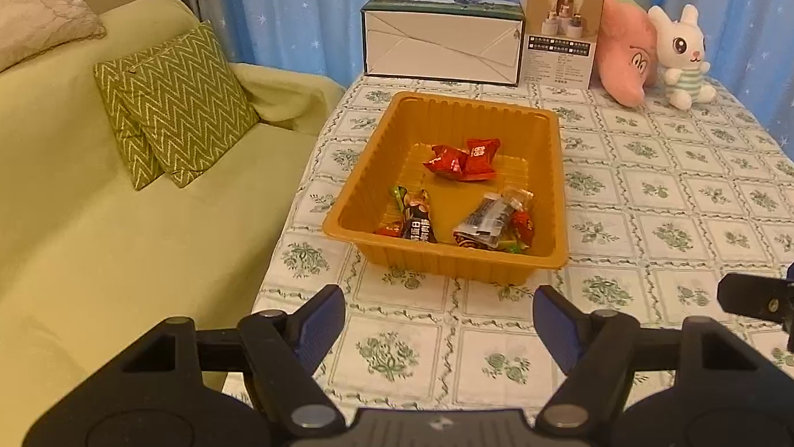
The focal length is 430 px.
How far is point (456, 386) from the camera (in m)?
0.32
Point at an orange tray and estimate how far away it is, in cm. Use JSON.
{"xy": [358, 193], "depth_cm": 41.7}
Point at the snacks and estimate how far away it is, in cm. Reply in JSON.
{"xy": [488, 219], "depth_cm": 42.1}
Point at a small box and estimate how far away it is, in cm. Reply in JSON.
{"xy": [560, 29], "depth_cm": 67.9}
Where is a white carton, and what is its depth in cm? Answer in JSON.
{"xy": [443, 38], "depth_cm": 69.3}
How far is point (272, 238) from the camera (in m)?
0.93
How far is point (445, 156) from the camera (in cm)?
51.3
